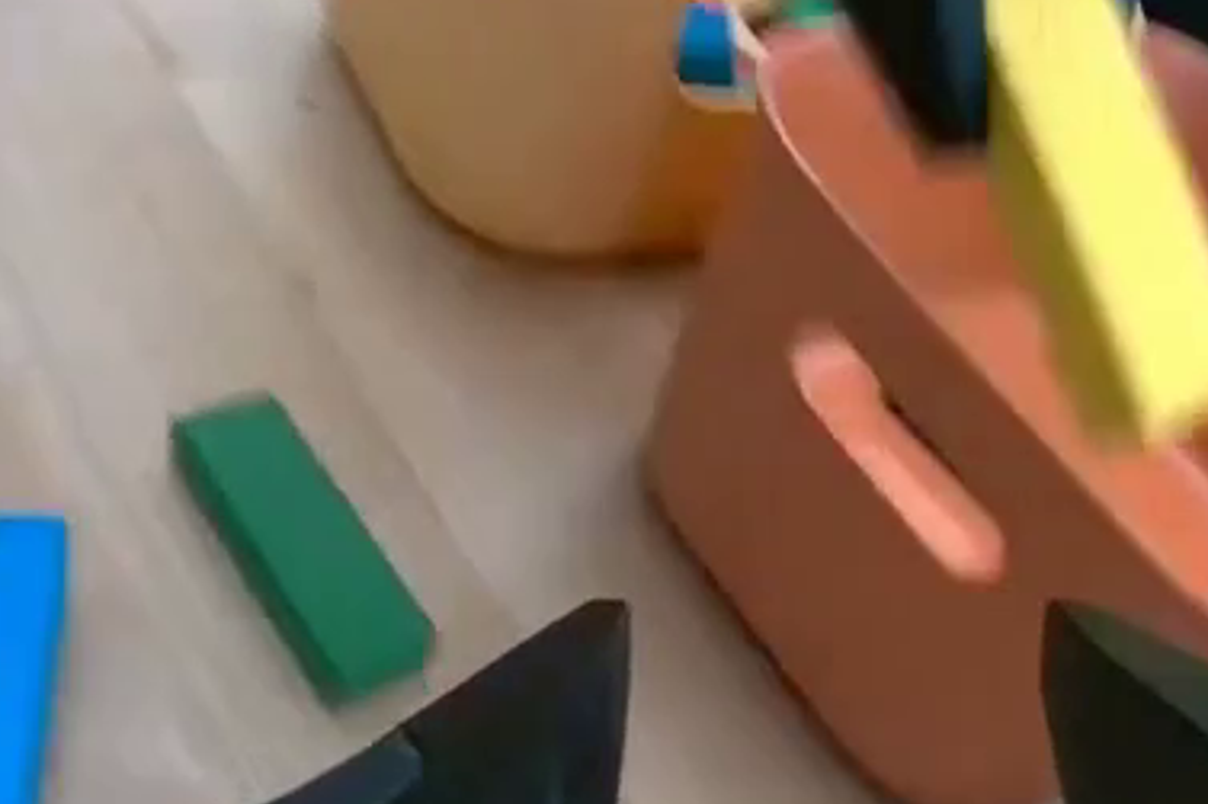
From this photo, how wide is the green bar seen at [334, 597]? Give it in centimetres. Digits only.
=> 2.6
Estimate how far from the lens the yellow bar block seen at [1119, 248] is. Give it in centimetres. Digits only.
=> 15.1
How far into the scene is the green bar seen at [334, 597], counting from the camera? Give it in centimetres. Digits only.
=> 22.0
